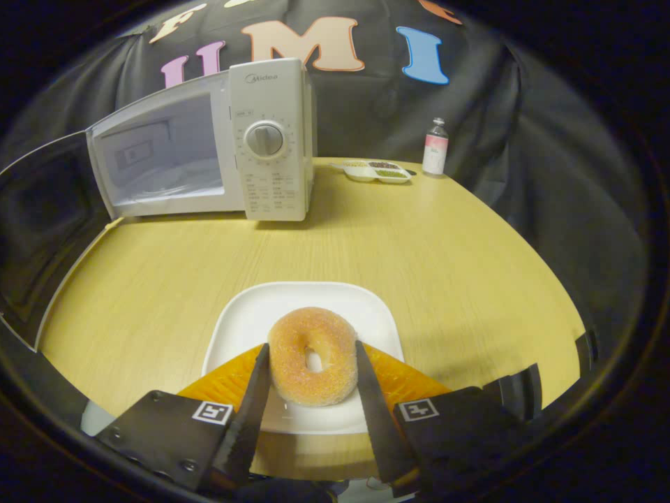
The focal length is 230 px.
How much depth separates the doughnut at pixel [312, 357] from the tray at pixel [372, 171]?
a. 6.0 cm b. 10.9 cm c. 36.5 cm d. 20.0 cm
c. 36.5 cm
checking depth order, the plate at pixel [254, 314] or the table at pixel [421, 265] nearer the camera?
a. the table b. the plate
b. the plate
Which is closest to the camera between the spot at pixel [332, 363] and the spot at pixel [466, 235]?
a. the spot at pixel [466, 235] b. the spot at pixel [332, 363]
b. the spot at pixel [332, 363]
